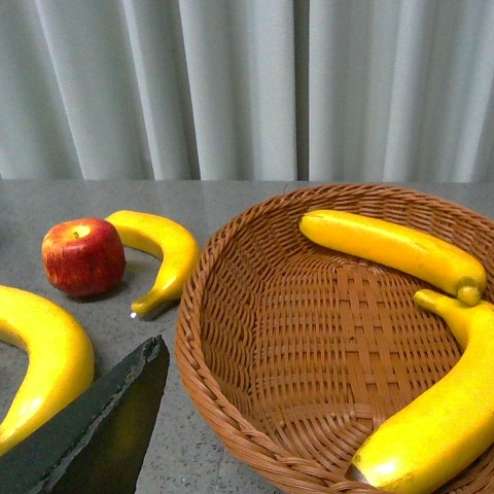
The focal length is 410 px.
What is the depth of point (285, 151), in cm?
63.2
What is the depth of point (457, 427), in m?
0.210
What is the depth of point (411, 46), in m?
0.547
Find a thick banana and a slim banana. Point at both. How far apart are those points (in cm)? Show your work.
Thick banana: at (452, 412), depth ~ 21.7 cm
Slim banana: at (390, 247), depth ~ 37.1 cm
Difference in the image plane ~ 9.0 cm
Depth difference = 37.1 - 21.7 = 15.4 cm
Distance = sqrt(difference in the image plane**2 + depth difference**2) = sqrt(9.0**2 + 15.4**2) = 17.8 cm
